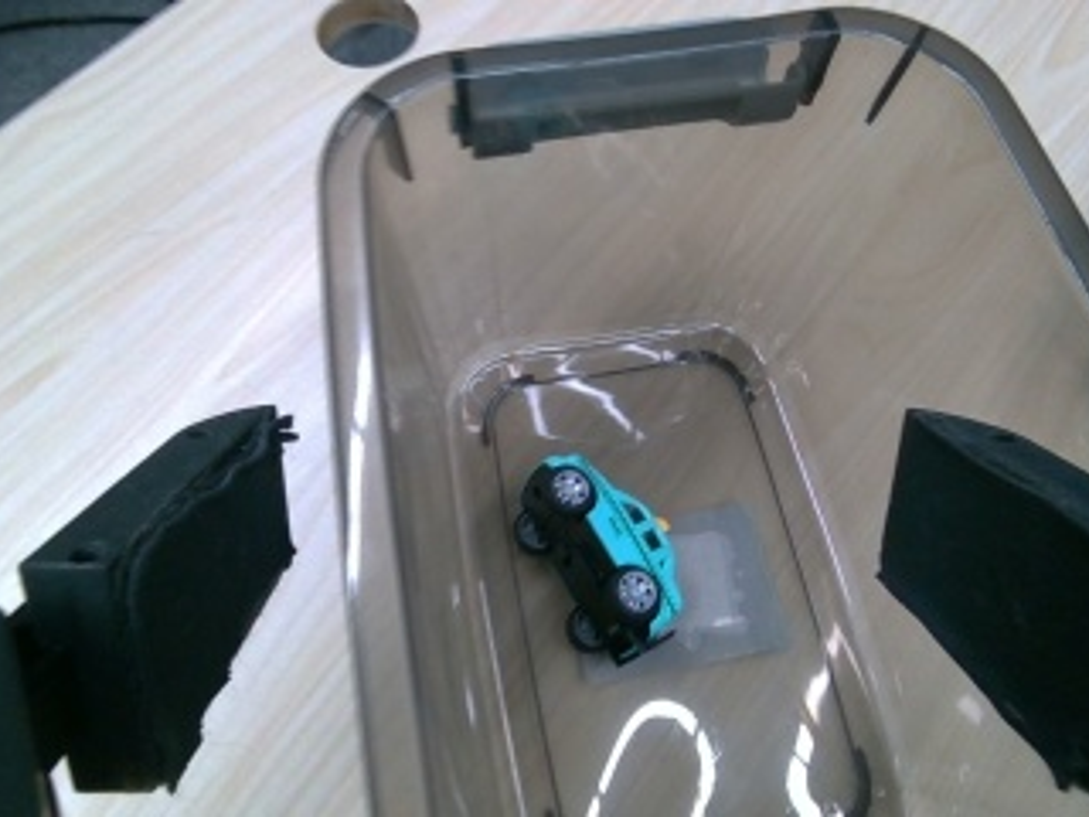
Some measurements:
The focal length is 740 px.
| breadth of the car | 3.7 cm |
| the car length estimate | 6.7 cm |
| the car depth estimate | 22.2 cm |
